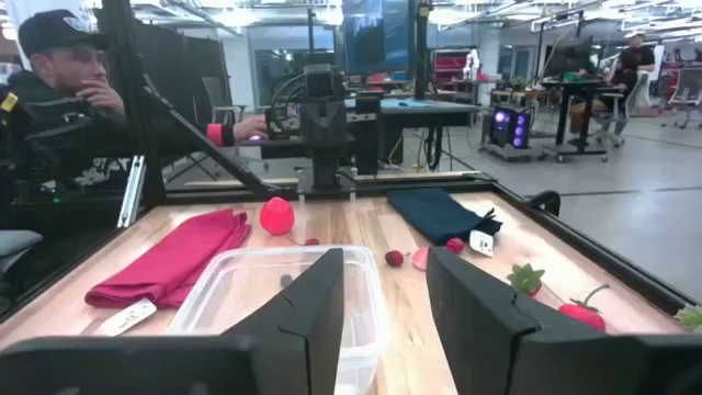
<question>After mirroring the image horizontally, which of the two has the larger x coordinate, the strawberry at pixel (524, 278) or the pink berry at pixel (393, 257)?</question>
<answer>The pink berry</answer>
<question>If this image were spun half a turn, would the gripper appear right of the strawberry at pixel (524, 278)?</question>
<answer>Yes</answer>
